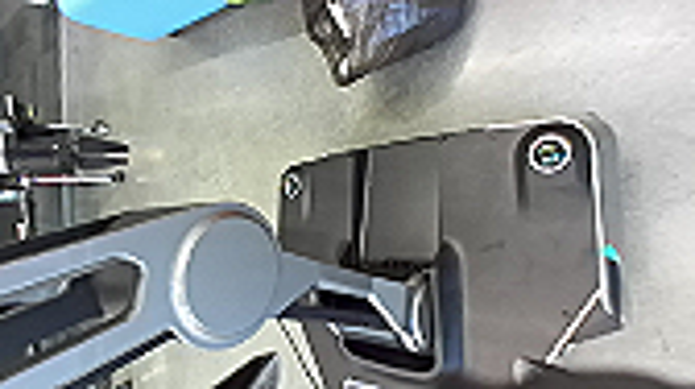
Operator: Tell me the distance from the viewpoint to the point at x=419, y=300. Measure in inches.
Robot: It's roughly 22.5 inches from the lens.
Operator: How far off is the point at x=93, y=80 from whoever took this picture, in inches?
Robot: 92.3 inches from the camera.
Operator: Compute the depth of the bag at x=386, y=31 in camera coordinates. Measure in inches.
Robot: Around 31.1 inches.
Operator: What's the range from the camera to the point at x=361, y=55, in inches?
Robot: About 32.0 inches from the camera.
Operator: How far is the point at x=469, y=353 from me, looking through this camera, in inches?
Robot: The depth is 22.8 inches.
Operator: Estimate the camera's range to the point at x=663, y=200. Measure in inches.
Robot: The depth is 26.6 inches.
